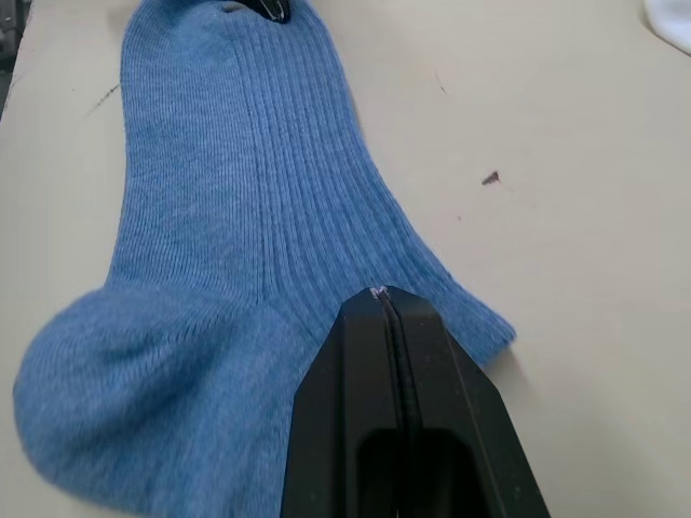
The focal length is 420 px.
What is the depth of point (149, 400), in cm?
8.0
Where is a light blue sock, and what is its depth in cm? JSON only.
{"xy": [154, 389], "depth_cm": 8.1}
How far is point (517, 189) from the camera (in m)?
0.12
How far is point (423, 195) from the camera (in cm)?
12.1
